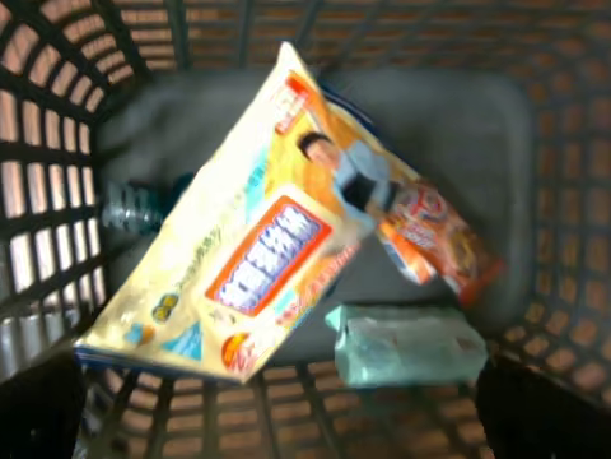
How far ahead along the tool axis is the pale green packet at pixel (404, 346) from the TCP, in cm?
Approximately 16.2 centimetres.
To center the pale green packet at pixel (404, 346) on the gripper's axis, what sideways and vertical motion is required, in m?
Right: 0.092 metres and down: 0.135 metres.
